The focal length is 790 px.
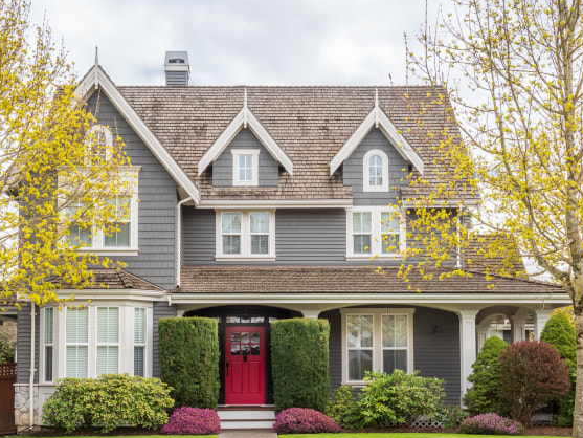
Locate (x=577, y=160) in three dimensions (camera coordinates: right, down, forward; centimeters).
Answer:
(436, -89, 1234)

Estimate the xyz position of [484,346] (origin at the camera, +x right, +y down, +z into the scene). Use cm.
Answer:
(479, 317, 2003)

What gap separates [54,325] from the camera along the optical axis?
19.0m

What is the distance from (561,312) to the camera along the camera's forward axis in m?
21.4

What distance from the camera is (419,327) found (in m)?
22.3

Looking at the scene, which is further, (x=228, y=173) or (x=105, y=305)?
(x=228, y=173)

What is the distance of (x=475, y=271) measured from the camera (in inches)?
830

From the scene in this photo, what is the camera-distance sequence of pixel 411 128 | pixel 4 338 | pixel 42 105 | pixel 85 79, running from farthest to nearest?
1. pixel 4 338
2. pixel 411 128
3. pixel 85 79
4. pixel 42 105

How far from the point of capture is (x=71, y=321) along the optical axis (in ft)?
62.5

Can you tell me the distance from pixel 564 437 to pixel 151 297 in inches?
393

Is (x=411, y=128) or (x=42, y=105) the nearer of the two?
(x=42, y=105)

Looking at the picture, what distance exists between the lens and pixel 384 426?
750 inches

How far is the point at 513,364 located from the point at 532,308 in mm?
3120

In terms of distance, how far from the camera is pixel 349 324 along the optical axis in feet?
72.5

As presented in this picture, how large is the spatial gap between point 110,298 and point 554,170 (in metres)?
10.7

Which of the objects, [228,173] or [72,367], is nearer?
[72,367]

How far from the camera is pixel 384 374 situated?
65.0ft

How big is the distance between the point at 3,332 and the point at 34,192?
24465mm

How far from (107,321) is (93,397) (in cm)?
200

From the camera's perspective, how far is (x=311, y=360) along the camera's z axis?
19280mm

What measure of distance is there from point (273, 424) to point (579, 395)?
26.0 feet

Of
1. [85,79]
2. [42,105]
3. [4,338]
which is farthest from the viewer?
[4,338]

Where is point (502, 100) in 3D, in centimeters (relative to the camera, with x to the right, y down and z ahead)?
(337, -190, 1281)
